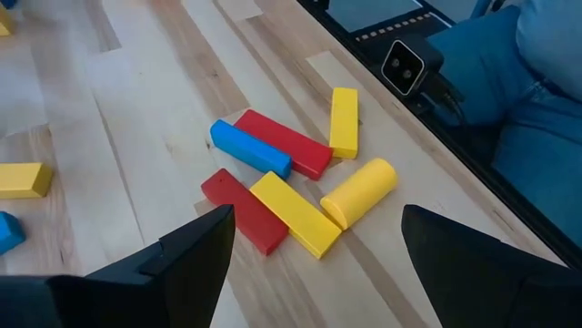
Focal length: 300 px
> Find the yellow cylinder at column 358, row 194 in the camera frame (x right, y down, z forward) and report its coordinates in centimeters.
(4.9, 2.0, 22.1)
